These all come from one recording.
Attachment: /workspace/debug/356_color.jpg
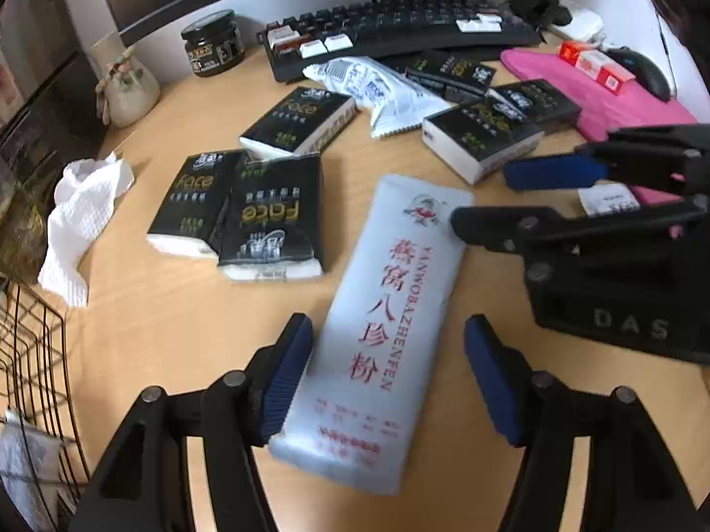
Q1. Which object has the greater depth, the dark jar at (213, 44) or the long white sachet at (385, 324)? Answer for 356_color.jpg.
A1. the dark jar

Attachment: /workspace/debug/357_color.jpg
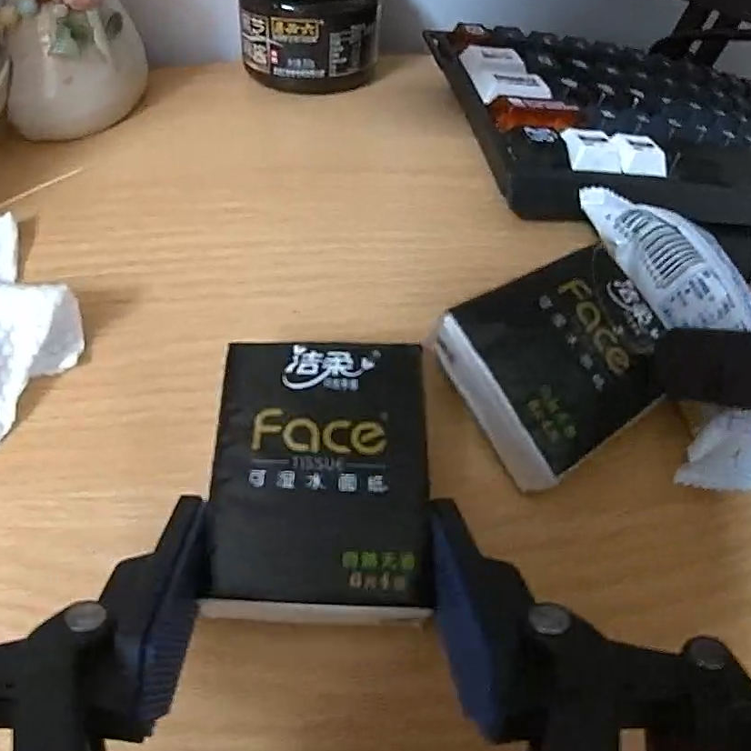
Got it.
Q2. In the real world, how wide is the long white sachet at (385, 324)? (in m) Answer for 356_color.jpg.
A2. ~0.046 m

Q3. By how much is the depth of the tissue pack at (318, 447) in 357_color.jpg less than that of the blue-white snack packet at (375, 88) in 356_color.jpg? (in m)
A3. 0.060 m

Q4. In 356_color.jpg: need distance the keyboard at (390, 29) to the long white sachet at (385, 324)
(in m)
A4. ~0.267 m

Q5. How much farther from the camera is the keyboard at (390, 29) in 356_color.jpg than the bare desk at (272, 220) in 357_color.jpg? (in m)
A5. 0.053 m

